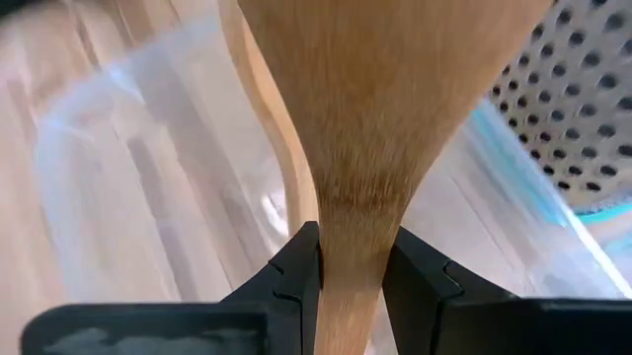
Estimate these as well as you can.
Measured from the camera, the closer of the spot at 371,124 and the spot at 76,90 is the spot at 371,124.
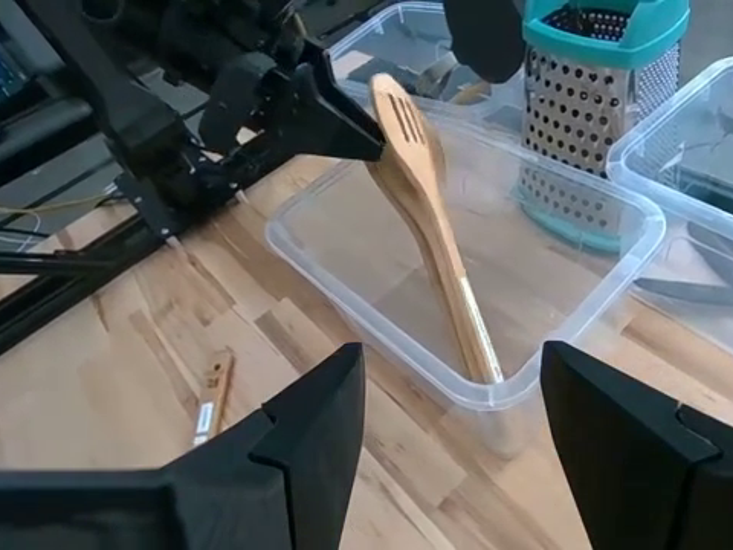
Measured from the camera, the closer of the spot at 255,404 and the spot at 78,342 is the spot at 255,404.
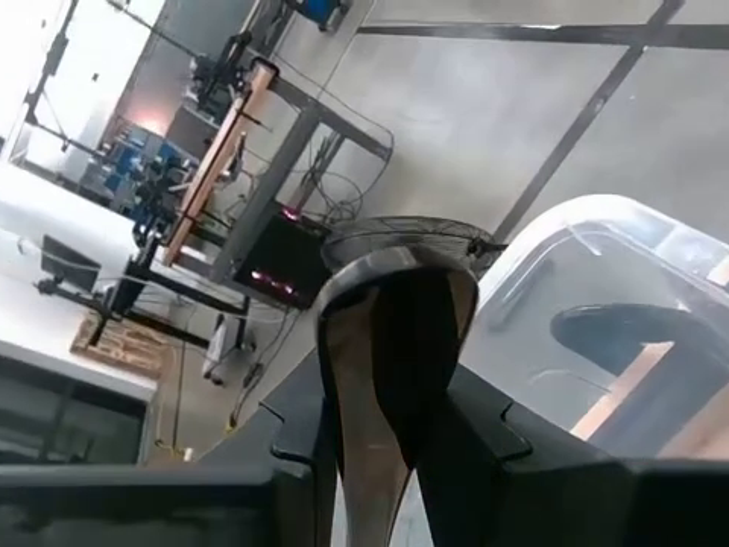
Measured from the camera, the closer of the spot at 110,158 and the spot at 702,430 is the spot at 702,430.
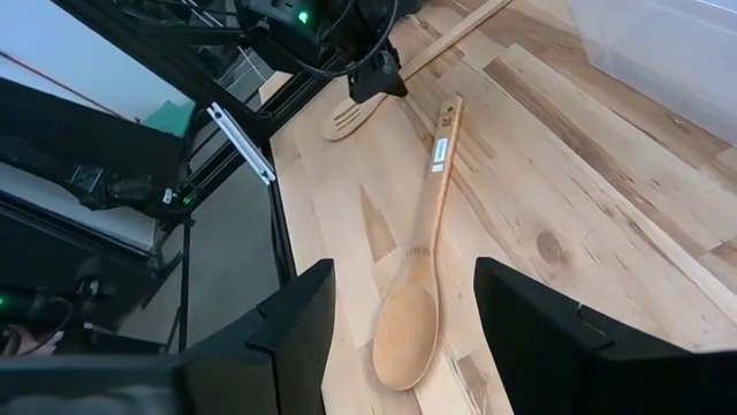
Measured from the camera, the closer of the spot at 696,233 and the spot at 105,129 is the spot at 696,233.
